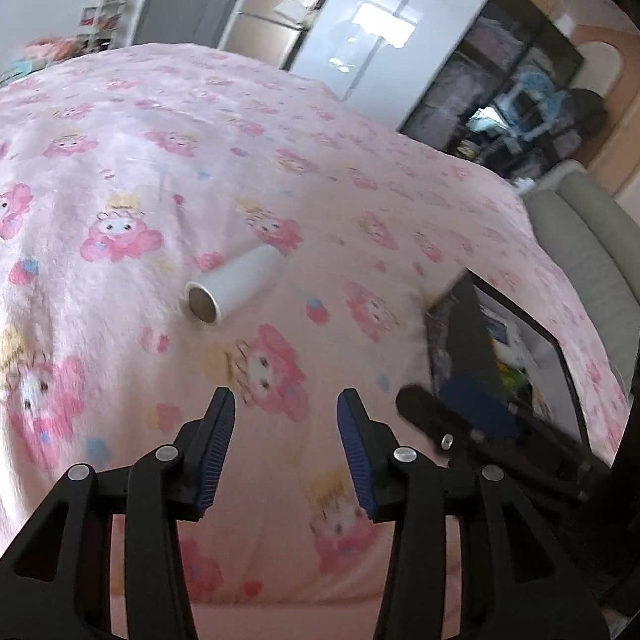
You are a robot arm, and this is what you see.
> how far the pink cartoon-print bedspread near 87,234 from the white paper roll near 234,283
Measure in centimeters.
around 15.9 cm
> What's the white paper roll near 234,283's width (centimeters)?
around 4.2 cm
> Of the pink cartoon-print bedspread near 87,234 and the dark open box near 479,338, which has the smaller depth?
the pink cartoon-print bedspread
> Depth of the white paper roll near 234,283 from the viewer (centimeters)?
around 26.4 cm
